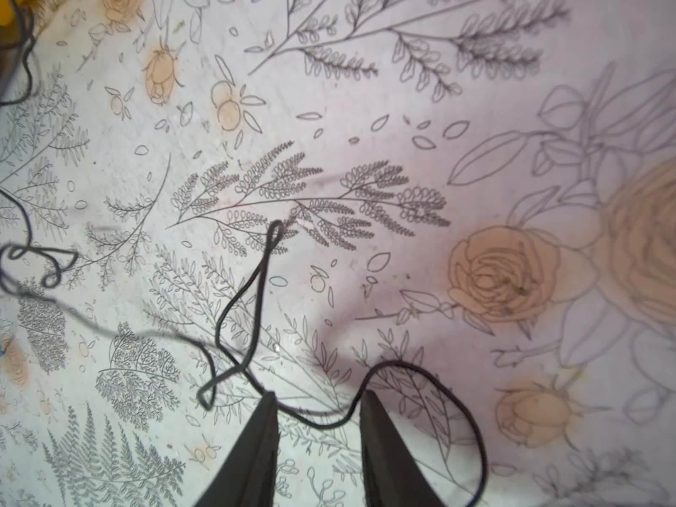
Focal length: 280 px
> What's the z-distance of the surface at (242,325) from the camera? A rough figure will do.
about 12 cm
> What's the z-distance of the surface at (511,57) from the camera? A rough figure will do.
about 7 cm
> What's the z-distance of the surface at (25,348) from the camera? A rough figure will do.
about 19 cm
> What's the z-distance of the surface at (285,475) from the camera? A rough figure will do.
about 12 cm
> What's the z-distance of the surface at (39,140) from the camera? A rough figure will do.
about 14 cm
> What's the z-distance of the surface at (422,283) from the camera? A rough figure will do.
about 9 cm
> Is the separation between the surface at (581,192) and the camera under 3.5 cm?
nope
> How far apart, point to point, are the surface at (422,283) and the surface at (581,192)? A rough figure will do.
about 4 cm
